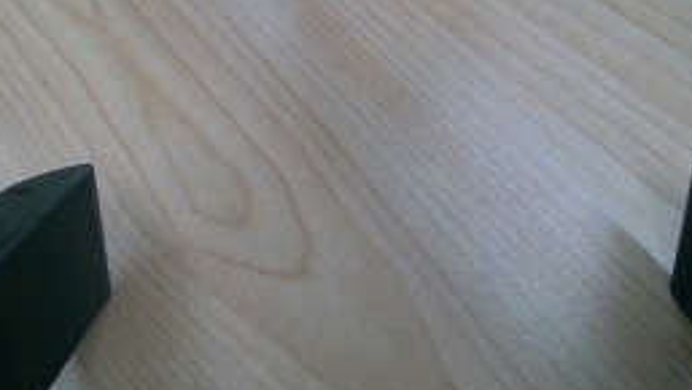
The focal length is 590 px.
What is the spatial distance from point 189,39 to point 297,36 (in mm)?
22

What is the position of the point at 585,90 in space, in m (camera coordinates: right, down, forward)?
(0.047, -0.021, 0.113)

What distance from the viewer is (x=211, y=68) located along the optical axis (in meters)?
0.112

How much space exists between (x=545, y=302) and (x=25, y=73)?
10.4 cm

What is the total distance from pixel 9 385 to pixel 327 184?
0.187 ft

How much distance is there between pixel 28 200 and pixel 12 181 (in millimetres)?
38

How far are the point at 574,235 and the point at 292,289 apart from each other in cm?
4.9

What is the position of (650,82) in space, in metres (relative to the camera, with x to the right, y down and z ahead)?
(0.060, -0.022, 0.115)

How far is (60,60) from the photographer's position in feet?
0.367

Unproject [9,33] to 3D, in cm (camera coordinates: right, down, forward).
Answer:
(-6.8, -3.3, 11.4)

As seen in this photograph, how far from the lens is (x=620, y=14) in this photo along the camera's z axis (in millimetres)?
121

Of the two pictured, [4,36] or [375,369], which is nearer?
[375,369]

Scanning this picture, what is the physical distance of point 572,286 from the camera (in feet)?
0.325

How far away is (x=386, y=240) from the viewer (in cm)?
10.1

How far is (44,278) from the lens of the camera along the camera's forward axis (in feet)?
0.225

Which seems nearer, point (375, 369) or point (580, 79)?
point (375, 369)

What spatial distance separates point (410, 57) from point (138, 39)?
55 mm

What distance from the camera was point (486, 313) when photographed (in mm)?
97

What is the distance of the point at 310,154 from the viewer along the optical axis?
0.349 ft

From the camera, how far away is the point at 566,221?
0.339ft
